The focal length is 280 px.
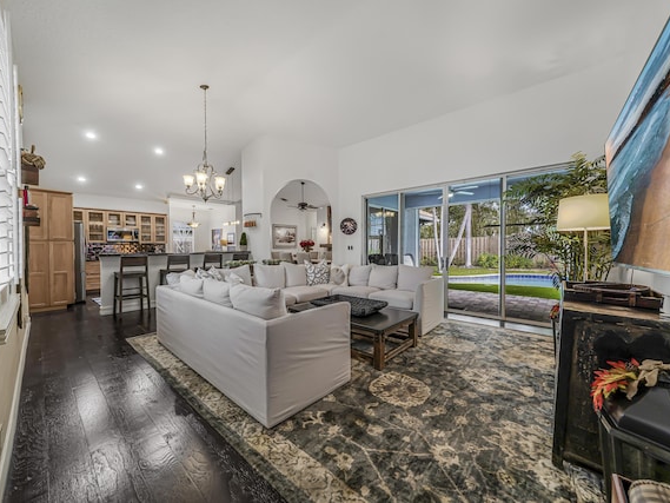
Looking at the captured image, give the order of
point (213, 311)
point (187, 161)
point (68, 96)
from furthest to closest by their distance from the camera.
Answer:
1. point (187, 161)
2. point (68, 96)
3. point (213, 311)

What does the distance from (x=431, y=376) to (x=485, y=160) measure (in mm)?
3565

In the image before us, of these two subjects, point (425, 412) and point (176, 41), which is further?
point (176, 41)

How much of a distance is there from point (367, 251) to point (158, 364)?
4.41 metres

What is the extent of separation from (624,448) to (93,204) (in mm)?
10931

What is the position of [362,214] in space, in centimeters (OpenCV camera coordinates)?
(62, -82, 618)

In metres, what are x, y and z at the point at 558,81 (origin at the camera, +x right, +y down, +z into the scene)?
(3.06, -2.31, 3.68)

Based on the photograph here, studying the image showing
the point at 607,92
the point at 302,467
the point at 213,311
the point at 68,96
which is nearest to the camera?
the point at 302,467

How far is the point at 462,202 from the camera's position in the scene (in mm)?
4898

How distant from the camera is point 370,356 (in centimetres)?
274

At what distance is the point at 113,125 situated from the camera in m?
5.48

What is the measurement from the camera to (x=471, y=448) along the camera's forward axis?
5.25ft

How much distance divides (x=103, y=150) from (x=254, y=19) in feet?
18.9

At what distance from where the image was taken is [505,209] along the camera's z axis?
425cm

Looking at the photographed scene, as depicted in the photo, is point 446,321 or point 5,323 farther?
point 446,321

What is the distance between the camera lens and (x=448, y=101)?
4397 mm

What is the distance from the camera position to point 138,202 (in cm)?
888

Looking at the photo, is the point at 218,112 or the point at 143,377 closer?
the point at 143,377

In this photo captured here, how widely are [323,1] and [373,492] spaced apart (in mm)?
3832

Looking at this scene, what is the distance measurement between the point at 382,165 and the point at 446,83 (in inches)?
80.4

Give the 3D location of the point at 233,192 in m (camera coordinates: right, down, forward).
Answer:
(-3.37, -1.97, 9.36)

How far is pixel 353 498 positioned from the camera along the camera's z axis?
1.30m

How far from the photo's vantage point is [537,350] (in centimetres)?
301
